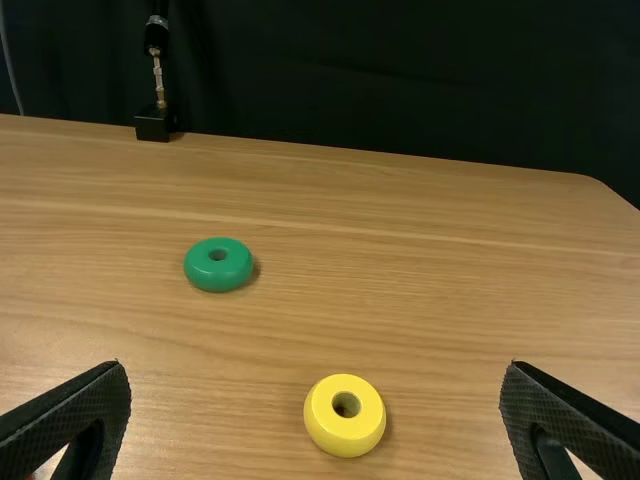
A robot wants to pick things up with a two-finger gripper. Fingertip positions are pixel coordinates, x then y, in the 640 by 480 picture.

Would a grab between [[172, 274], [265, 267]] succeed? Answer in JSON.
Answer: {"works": true}

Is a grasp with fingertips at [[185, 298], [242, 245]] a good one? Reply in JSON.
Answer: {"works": true}

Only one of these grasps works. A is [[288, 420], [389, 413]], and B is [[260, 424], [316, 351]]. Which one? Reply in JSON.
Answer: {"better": "A", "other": "misses"}

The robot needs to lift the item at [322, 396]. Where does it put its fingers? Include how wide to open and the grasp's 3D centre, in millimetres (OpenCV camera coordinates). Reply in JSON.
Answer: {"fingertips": [[287, 403], [399, 441]], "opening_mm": 70, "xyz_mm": [17, 110, 234]}

